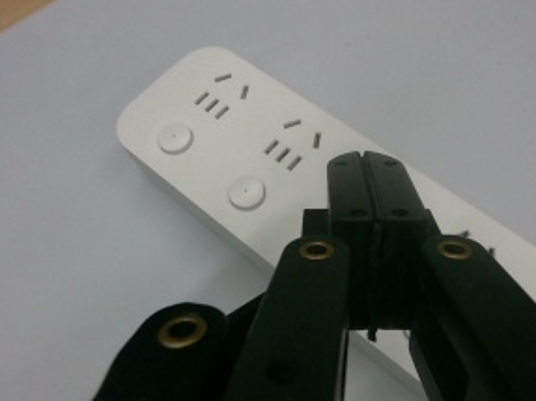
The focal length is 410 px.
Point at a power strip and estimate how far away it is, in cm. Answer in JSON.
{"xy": [238, 142], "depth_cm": 17.2}
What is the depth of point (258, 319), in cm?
6.1
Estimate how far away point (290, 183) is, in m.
0.164
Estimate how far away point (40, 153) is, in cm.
20.8
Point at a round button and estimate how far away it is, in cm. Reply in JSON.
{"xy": [249, 191], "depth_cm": 16.1}
